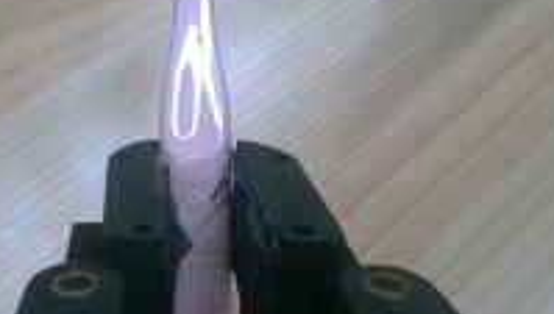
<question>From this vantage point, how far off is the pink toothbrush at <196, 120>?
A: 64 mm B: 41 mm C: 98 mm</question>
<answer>C</answer>
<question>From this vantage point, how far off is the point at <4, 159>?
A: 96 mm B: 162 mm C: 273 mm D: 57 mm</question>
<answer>B</answer>
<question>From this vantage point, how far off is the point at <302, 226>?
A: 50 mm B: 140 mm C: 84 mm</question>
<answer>C</answer>
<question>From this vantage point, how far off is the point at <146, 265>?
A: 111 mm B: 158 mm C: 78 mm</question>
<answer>C</answer>
